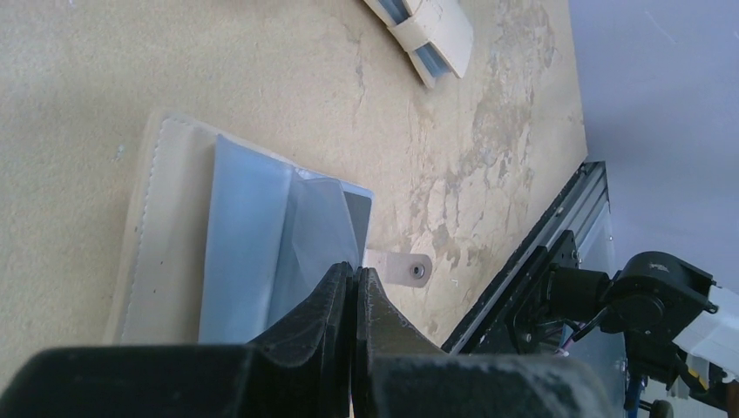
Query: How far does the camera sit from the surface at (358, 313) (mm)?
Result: roughly 93 mm
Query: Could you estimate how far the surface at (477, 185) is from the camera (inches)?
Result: roughly 14.3 in
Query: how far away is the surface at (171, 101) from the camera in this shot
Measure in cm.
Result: roughly 17.2 cm
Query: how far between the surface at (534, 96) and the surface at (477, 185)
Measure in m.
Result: roughly 0.170 m
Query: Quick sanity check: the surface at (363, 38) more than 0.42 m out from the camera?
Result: nope
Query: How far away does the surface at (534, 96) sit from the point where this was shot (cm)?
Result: roughly 44.9 cm
